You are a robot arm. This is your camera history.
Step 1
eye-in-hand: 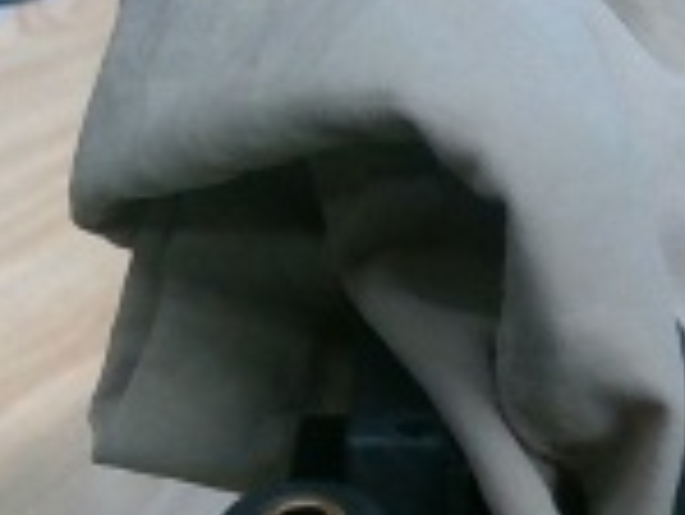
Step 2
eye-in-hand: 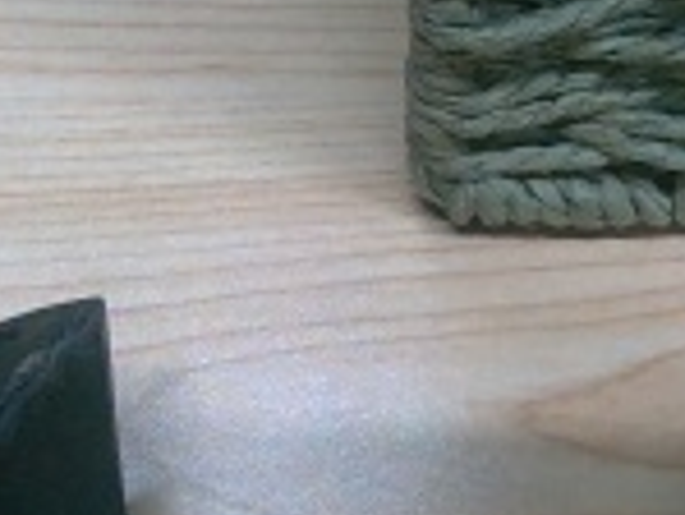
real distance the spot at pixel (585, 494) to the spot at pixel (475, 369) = 1.9 cm
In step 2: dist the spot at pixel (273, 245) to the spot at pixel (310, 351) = 1.6 cm
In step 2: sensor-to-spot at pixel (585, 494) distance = 10.0 cm
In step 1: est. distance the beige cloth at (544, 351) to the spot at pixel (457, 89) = 2.3 cm
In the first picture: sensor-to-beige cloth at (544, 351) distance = 8.1 cm
